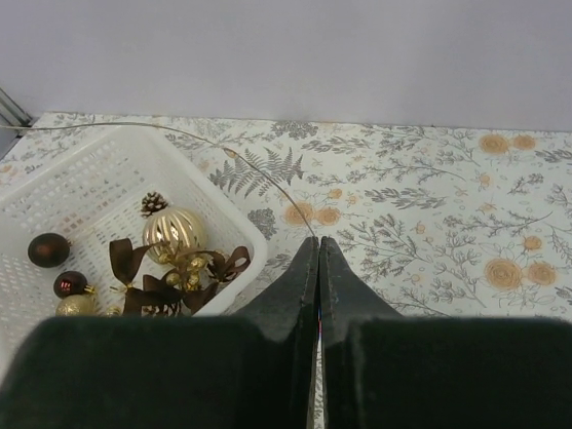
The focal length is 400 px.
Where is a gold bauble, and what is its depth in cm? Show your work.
Location: (176, 228)
Edge pixels: (145, 244), (202, 221)
Apparent size = sqrt((202 - 145)^2 + (244 - 221)^2) = 61 px
Actual size ≈ 7.0 cm
Depth = focal length * actual size / apparent size = 400 * 7.0 / 61 = 45.9 cm
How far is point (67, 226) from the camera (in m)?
0.573
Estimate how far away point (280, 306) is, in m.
0.085
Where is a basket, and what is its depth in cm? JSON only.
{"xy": [84, 198], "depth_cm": 57.4}
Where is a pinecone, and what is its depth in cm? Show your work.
Location: (152, 202)
Edge pixels: (140, 208), (162, 197)
Apparent size = sqrt((162 - 140)^2 + (208 - 197)^2) = 25 px
Actual size ≈ 3.2 cm
Depth = focal length * actual size / apparent size = 400 * 3.2 / 25 = 51.2 cm
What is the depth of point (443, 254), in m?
0.479
